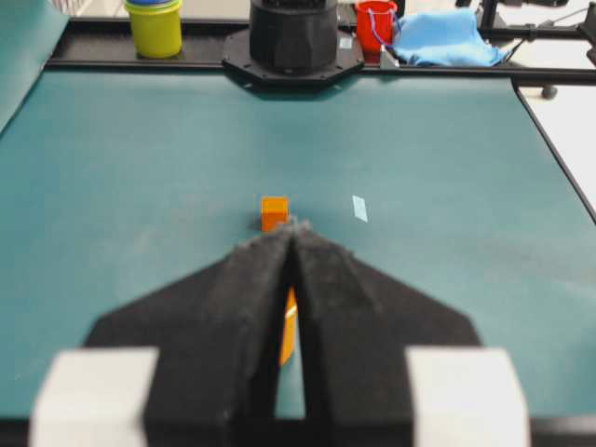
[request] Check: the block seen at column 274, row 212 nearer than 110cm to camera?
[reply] Yes
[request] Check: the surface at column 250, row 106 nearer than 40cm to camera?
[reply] No
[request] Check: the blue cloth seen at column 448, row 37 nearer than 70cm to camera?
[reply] No
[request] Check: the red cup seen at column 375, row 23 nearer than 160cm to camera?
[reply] Yes
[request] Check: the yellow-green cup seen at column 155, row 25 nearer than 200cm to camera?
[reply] Yes
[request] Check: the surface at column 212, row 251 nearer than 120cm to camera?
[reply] Yes
